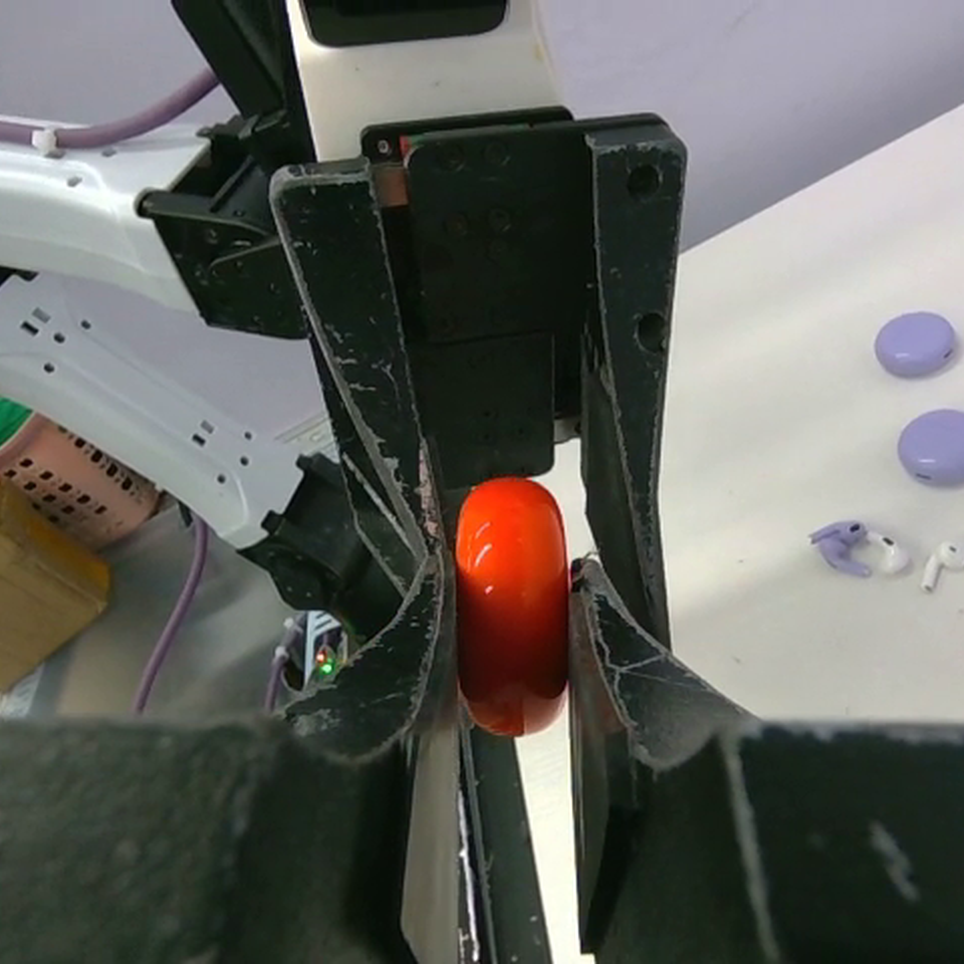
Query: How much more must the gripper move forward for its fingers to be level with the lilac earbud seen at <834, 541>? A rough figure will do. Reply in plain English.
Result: 0.18 m.
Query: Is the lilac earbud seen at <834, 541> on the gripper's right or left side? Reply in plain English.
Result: Right for the lilac earbud seen at <834, 541>.
